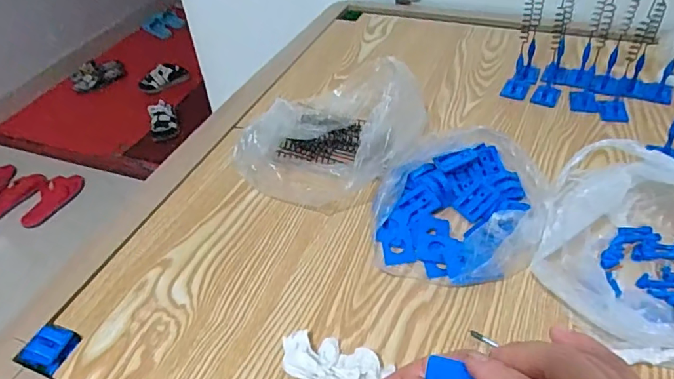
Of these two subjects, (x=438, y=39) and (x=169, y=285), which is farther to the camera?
(x=438, y=39)

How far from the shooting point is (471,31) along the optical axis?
905mm

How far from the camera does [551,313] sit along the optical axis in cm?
46.3

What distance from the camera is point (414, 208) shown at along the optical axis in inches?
21.83

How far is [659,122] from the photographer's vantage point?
66.2 centimetres

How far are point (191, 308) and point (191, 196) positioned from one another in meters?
0.17

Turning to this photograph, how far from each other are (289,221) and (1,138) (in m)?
2.41

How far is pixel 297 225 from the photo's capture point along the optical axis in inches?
22.43

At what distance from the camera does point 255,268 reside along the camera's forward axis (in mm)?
524

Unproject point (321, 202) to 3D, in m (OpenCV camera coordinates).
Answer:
(-0.018, 0.015, 0.590)

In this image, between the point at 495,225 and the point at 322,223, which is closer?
the point at 495,225

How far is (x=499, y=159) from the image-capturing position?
23.25 inches

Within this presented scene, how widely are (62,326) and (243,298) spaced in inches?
6.94

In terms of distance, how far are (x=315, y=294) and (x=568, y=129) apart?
1.359ft

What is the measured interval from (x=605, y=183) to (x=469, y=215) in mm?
139

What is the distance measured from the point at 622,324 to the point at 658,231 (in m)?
0.18

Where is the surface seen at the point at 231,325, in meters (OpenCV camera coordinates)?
(-0.101, 0.130, 0.476)

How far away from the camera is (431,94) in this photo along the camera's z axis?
0.75m

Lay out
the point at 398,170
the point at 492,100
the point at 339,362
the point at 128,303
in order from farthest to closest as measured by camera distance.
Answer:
the point at 492,100 > the point at 398,170 > the point at 128,303 > the point at 339,362

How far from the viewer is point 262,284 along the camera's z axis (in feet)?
1.67

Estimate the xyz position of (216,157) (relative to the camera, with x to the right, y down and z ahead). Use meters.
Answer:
(-0.164, -0.044, 0.675)

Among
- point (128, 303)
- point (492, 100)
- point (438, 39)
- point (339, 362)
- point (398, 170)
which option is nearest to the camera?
point (339, 362)
